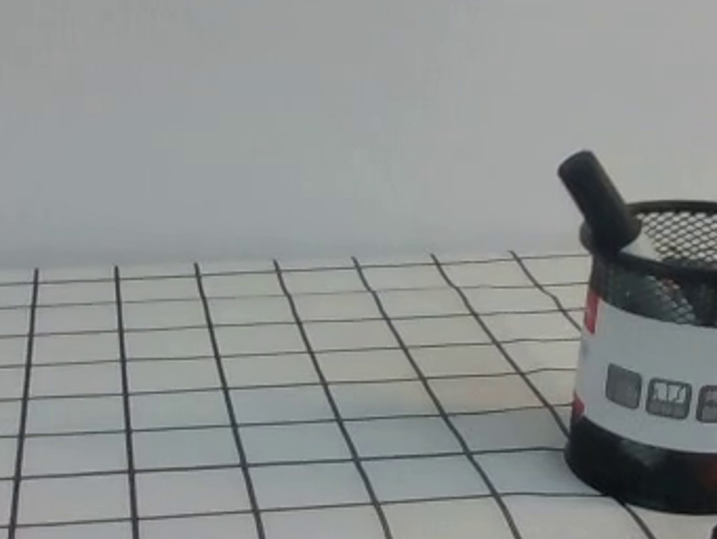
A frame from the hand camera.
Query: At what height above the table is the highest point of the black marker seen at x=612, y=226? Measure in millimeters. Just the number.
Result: 131
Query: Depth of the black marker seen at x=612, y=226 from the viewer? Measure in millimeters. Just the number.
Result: 479
